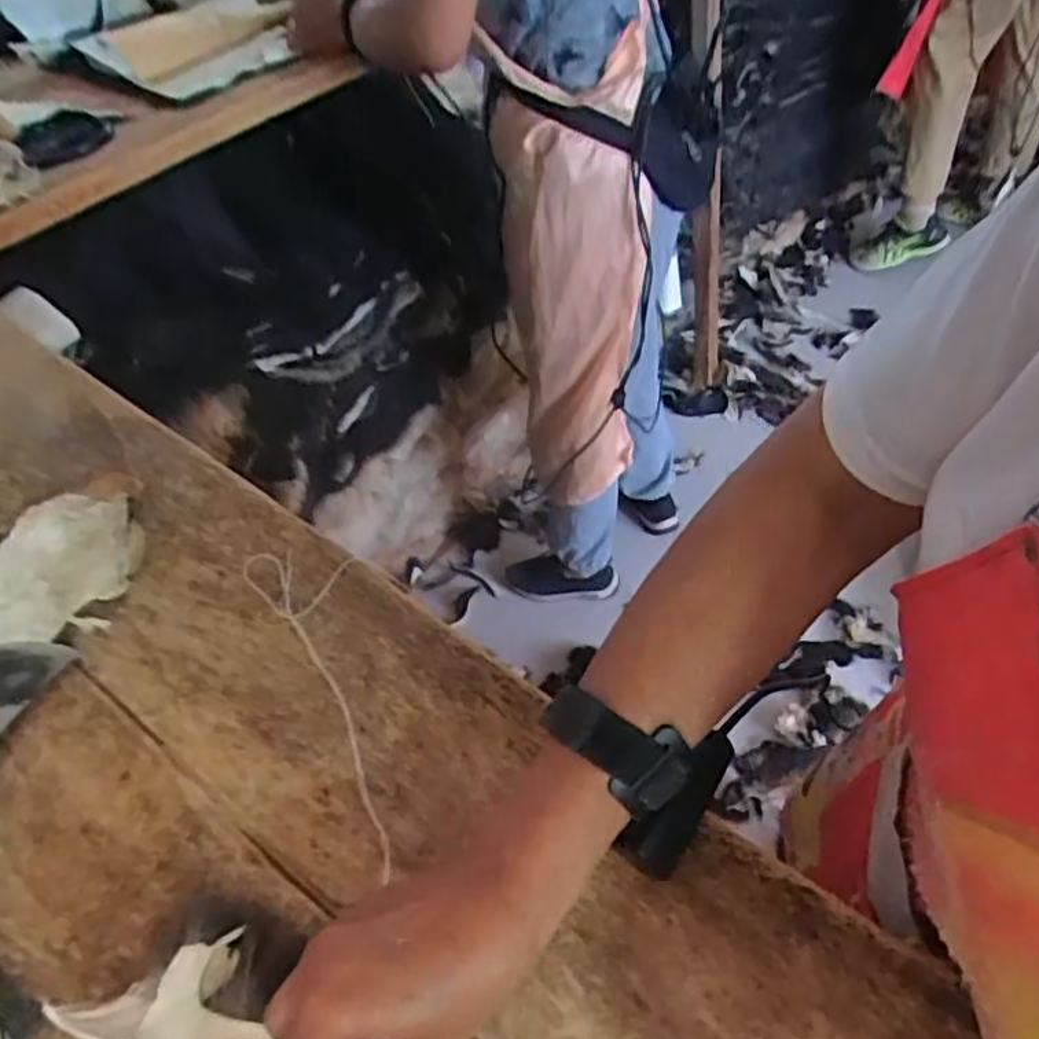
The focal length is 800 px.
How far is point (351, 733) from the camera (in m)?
0.460
